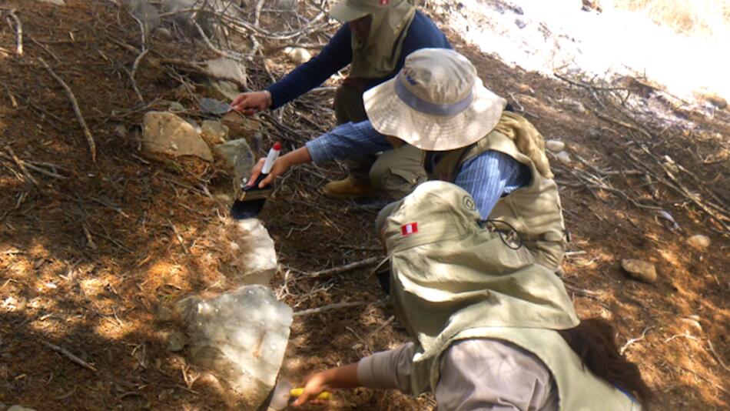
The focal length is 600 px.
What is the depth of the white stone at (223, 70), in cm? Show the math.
Opposite edges: (206, 63), (246, 75)
Actual size ≈ 25.6 cm
Size in the image = √((246 − 206)² + (75 − 63)²) = 42 px
Distance from the camera = focal length × actual size / size in the image = 600 × 25.6 / 42 = 365.7 cm
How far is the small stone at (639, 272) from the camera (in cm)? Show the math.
Opposite edges: (620, 264), (657, 275)
Actual size ≈ 26.0 cm
Size in the image = √((657 − 620)² + (275 − 264)²) = 39 px
Distance from the camera = focal length × actual size / size in the image = 600 × 26.0 / 39 = 400.0 cm
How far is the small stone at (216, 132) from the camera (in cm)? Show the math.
Opposite edges: (200, 130), (229, 130)
Actual size ≈ 15.0 cm
Size in the image = 229 − 200 = 29 px
Distance from the camera = focal length × actual size / size in the image = 600 × 15.0 / 29 = 310.3 cm
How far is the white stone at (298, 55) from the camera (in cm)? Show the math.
Opposite edges: (283, 53), (310, 53)
Actual size ≈ 20.8 cm
Size in the image = 310 − 283 = 27 px
Distance from the camera = focal length × actual size / size in the image = 600 × 20.8 / 27 = 462.2 cm
